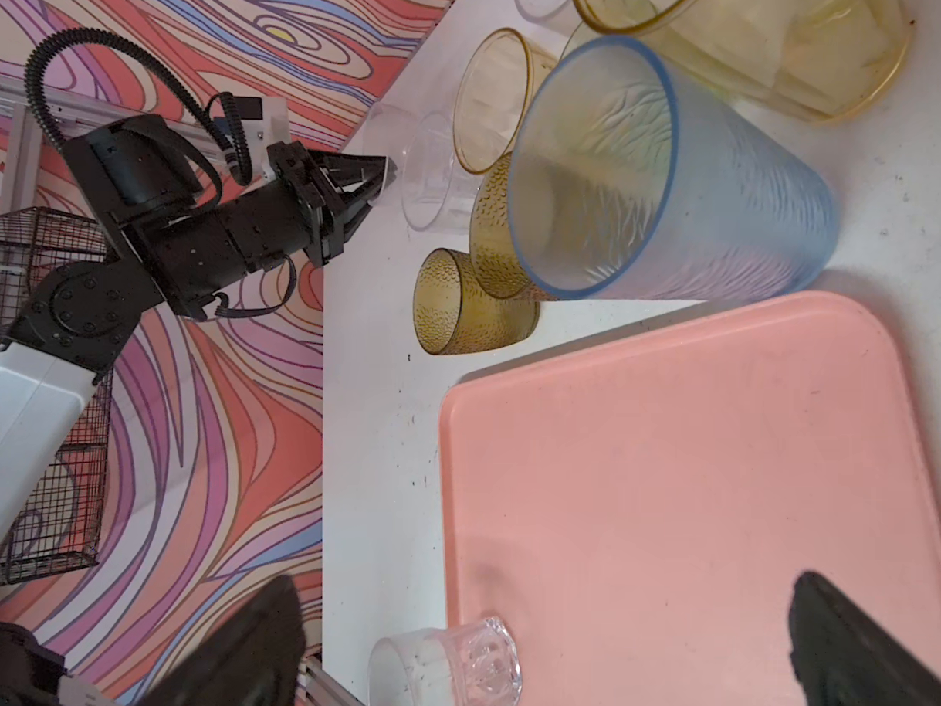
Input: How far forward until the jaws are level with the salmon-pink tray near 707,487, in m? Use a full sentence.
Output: The remaining forward travel before the fingers are even with the salmon-pink tray near 707,487 is 0.153 metres.
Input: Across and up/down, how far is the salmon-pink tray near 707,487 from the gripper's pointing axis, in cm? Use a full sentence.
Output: To center the salmon-pink tray near 707,487 on the tool axis, the gripper moves 9.0 centimetres to the right and 12.3 centimetres down.
